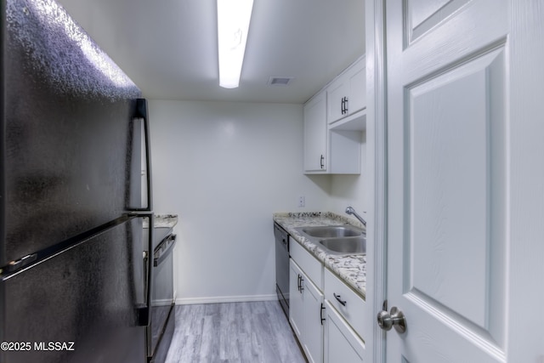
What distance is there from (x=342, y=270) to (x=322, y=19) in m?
1.34

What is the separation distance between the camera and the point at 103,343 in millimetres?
686

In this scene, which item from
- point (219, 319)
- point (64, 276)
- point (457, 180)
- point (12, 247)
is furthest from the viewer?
point (219, 319)

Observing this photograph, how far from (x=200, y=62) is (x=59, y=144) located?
1.77m

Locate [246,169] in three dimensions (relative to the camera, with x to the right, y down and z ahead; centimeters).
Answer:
(-29, -14, 321)

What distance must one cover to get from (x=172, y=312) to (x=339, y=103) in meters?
2.38

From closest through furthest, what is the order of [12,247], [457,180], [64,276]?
[12,247], [64,276], [457,180]

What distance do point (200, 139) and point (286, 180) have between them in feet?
3.58

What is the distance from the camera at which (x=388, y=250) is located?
89 cm

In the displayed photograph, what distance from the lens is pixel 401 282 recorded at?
827 mm

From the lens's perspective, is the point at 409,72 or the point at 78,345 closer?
the point at 78,345

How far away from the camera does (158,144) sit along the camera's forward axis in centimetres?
305

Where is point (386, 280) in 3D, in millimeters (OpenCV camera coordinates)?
(372, 321, 899)

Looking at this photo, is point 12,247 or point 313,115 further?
point 313,115

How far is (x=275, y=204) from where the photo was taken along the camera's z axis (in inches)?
129

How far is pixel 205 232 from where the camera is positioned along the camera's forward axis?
3.14m

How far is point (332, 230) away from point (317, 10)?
185 centimetres

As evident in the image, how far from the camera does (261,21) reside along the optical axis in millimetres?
1523

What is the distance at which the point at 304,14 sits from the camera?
57.9 inches

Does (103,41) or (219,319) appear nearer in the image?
(103,41)

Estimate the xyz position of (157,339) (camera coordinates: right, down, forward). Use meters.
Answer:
(-0.76, 1.06, 1.85)

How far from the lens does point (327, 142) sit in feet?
8.53

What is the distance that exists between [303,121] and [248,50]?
152 centimetres
